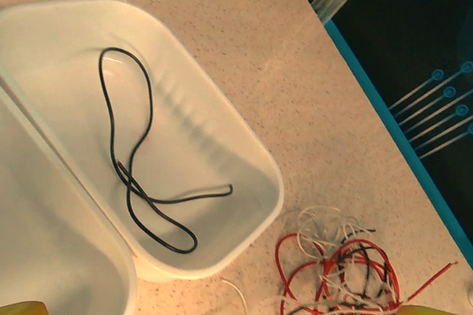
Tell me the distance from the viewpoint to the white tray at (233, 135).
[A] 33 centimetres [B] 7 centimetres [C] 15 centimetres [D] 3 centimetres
A
